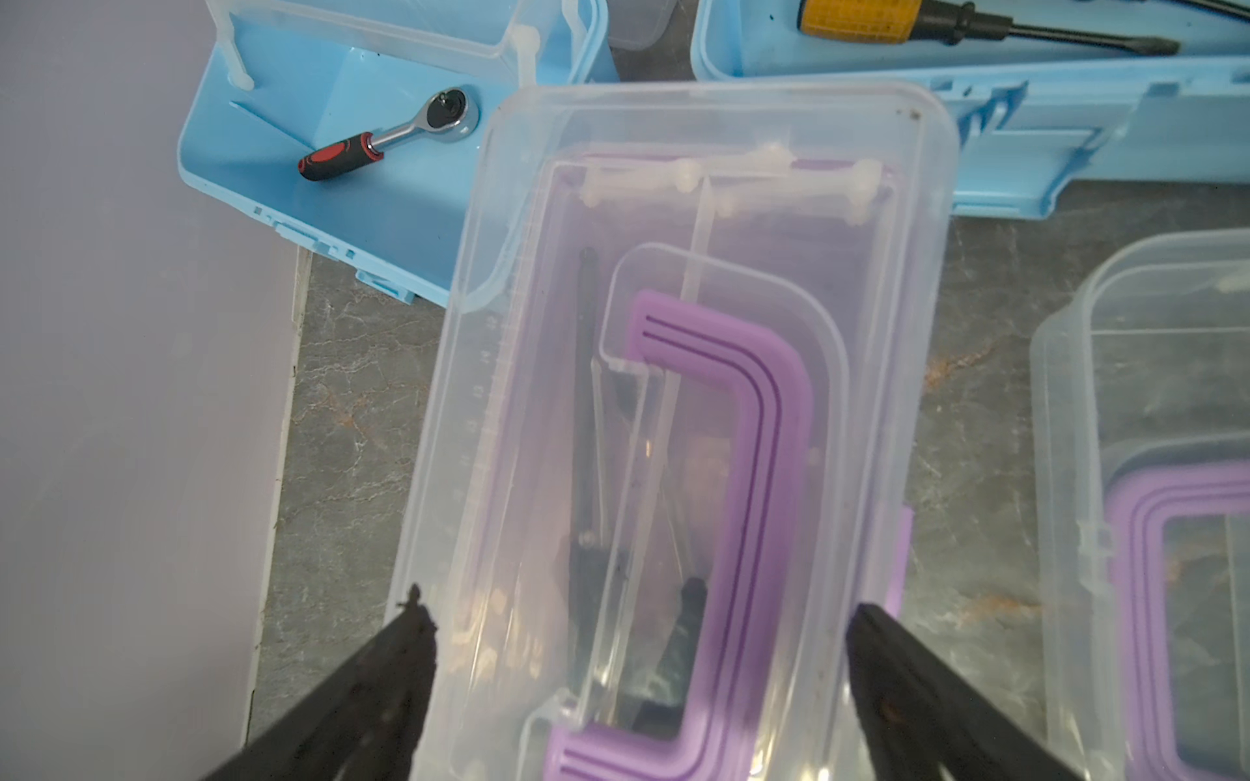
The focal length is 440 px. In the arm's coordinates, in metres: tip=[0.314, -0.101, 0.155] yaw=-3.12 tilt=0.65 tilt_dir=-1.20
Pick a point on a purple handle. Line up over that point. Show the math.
Purple handle: pixel (722, 750)
Spot straight below the gripper: (698, 521)
Error right in the picture ≈ 0.018 m
Error up in the picture ≈ -0.031 m
Picture right, in the arm's axes = (cos(yaw), sin(yaw)) = (cos(-3.12), sin(-3.12)) = (-1.000, -0.022)
Picture up, in the arm's axes = (-sin(yaw), cos(yaw)) = (0.022, -1.000)
Move = error right × picture right + error up × picture up = 0.018 × (-1.000, -0.022) + (-0.031) × (0.022, -1.000) = (-0.019, 0.031) m
Goal = tip + move = (0.314, -0.101) + (-0.019, 0.031) = (0.295, -0.070) m
Length of the move = √((-0.019)² + 0.031²) = 0.036 m
Already lined up (within 0.02 m)? 0.036 ≥ 0.02, so no
